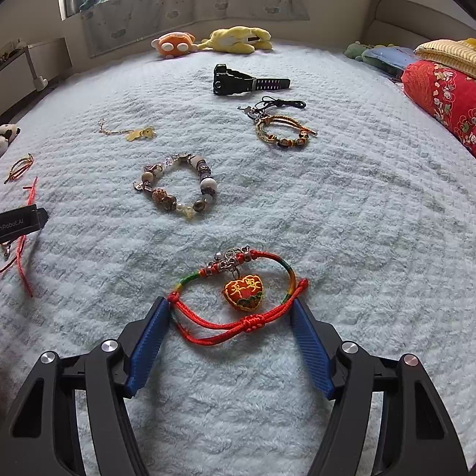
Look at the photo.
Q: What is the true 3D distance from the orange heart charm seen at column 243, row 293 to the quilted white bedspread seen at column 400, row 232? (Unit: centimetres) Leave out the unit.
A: 13.3
